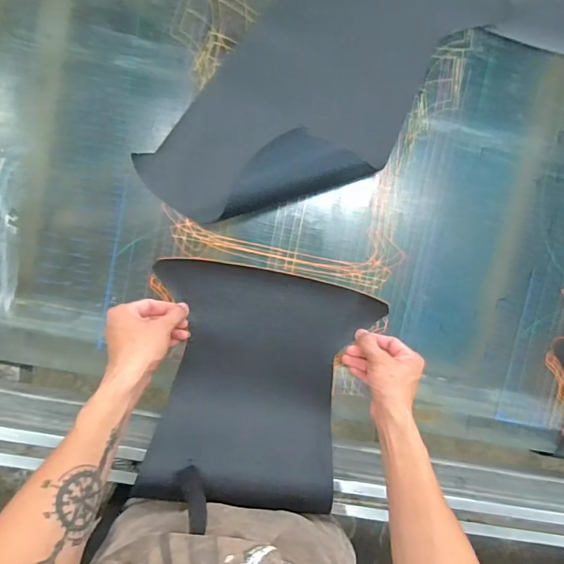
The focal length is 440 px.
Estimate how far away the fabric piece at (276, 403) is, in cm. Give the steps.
Opposite edges: (269, 270), (245, 507)
Physical size ≈ 31.6 cm
Size in pixels = √((269 − 245)² + (507 − 270)²) = 238 px
Distance from the camera = focal length × physical size / size in pixels = 440 × 31.6 / 238 = 58.4 cm
